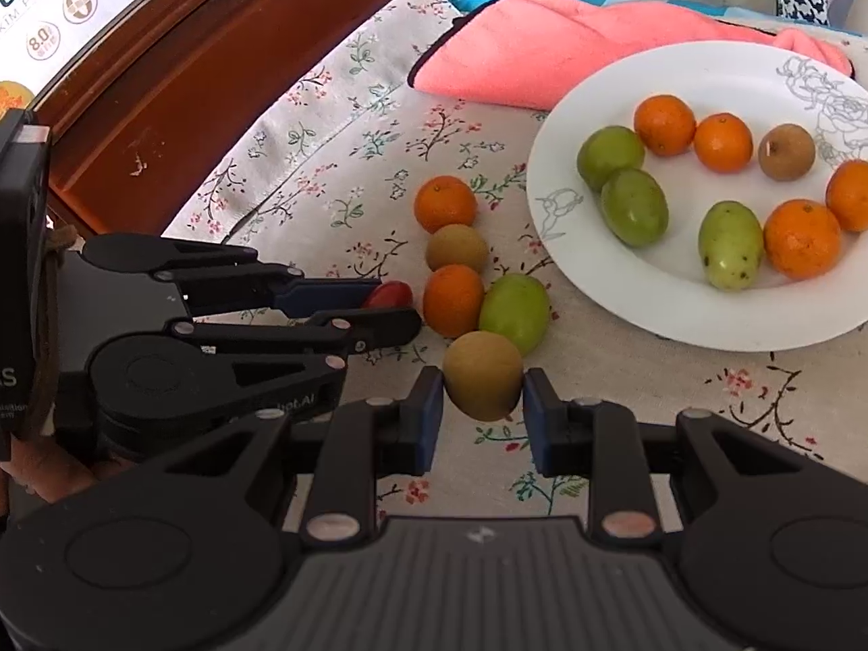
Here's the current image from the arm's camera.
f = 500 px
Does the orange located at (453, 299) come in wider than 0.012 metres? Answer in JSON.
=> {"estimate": true}
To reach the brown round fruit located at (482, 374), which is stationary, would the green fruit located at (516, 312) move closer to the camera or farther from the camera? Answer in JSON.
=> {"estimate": "closer"}
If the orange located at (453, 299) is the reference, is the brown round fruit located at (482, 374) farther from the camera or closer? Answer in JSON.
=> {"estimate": "closer"}
